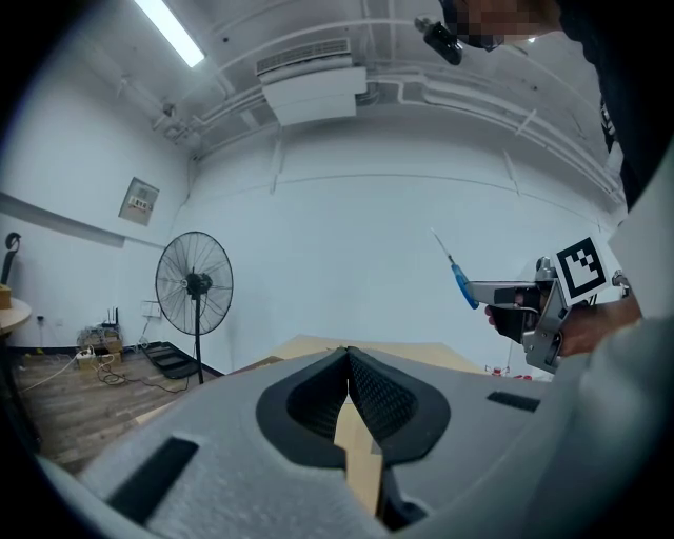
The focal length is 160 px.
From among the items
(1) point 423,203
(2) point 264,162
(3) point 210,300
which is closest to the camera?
(3) point 210,300

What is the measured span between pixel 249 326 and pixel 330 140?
2018 millimetres

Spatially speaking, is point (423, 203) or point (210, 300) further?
point (423, 203)

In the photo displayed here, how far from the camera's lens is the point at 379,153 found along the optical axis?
4.273 feet

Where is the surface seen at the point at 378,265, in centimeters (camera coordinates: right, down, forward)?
(28.3, -3.2, 116.6)

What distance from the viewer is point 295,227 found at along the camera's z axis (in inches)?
51.77

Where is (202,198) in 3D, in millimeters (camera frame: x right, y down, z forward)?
(-1820, -949, 1609)

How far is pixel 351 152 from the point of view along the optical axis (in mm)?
1349

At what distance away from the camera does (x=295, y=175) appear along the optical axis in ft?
4.599

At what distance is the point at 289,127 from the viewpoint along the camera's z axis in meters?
1.543

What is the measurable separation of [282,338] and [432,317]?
1177mm

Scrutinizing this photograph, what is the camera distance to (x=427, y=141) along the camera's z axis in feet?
4.103

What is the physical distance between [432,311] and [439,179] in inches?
45.04

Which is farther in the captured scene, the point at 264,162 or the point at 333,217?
the point at 264,162

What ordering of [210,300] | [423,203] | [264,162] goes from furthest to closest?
[264,162] > [423,203] > [210,300]

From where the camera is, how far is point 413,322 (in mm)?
1068

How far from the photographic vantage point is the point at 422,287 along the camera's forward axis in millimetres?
1092

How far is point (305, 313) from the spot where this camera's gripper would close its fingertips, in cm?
116.5

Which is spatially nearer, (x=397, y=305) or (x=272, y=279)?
(x=397, y=305)

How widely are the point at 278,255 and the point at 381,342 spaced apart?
105.9 centimetres

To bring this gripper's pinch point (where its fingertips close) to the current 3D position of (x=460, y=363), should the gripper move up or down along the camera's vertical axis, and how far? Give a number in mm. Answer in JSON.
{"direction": "down", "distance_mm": 392}

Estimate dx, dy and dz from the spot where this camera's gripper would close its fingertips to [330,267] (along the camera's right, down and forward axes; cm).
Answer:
(-8.8, -7.0, 111.1)

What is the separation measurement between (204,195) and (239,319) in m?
1.714

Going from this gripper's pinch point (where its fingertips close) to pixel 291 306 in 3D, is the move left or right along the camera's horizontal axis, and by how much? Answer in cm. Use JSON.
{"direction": "left", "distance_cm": 40.4}

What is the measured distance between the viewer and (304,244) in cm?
128.0

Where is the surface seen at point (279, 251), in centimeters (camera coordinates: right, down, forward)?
(-52.2, -16.3, 130.9)

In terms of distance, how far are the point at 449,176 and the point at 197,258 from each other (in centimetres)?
220.1
